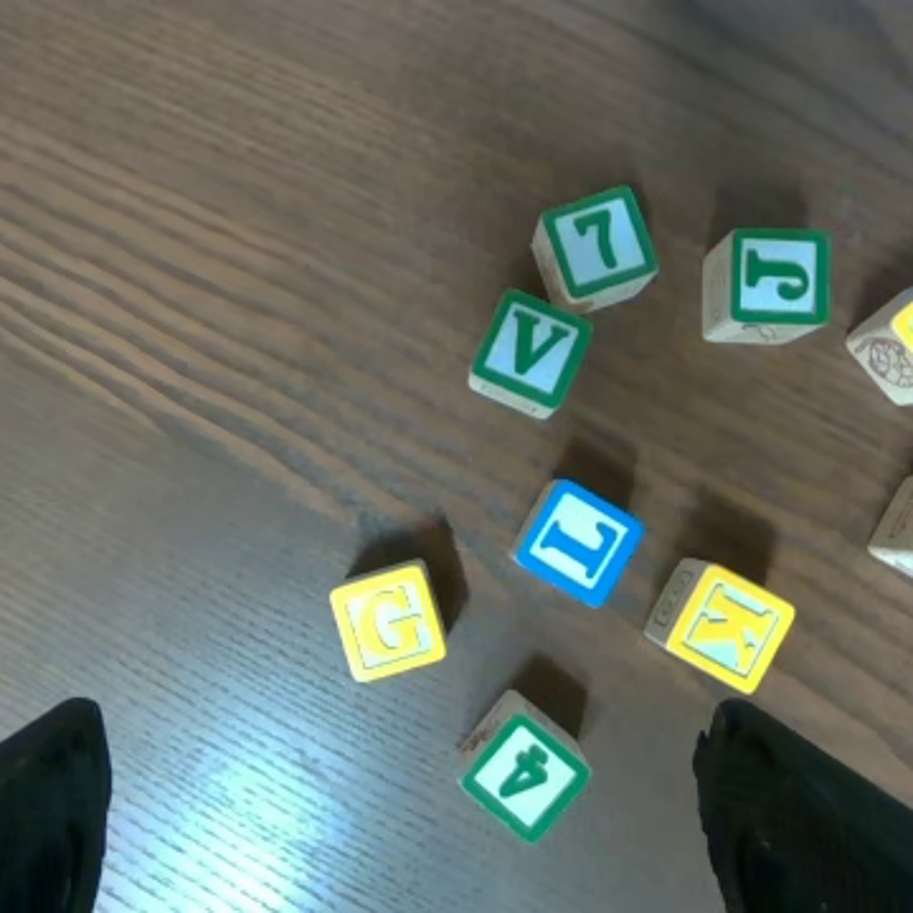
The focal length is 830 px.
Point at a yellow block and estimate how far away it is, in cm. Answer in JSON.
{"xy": [386, 620], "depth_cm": 25.5}
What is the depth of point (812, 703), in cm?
27.5
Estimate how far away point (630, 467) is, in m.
0.283
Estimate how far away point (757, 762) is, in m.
0.081
